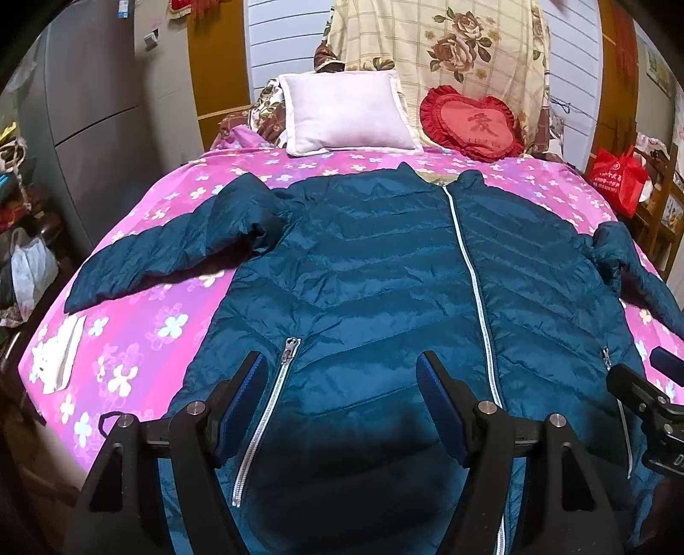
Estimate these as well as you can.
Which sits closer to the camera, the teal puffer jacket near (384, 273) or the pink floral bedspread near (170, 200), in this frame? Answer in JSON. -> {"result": "teal puffer jacket"}
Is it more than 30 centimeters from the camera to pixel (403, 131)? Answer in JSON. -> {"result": true}
